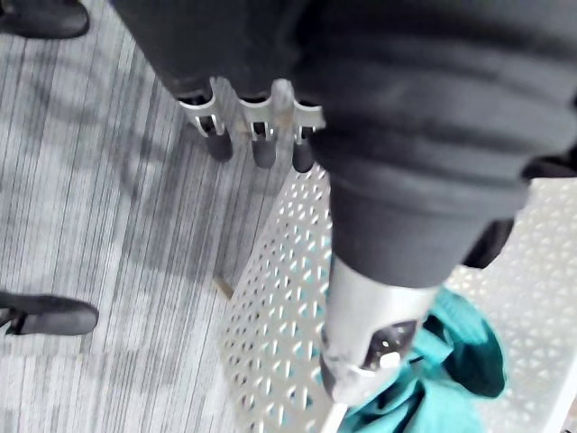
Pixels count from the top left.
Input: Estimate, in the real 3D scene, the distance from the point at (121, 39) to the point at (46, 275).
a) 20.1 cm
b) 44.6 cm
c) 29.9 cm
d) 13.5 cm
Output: b)
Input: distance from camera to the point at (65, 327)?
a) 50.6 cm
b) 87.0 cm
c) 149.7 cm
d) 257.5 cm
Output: a)
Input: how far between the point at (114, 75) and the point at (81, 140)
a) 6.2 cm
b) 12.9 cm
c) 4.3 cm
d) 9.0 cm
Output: b)
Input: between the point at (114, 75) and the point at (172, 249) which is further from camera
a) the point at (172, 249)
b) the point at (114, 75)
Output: a)
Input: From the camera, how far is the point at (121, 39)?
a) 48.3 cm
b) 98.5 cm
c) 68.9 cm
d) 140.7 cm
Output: a)
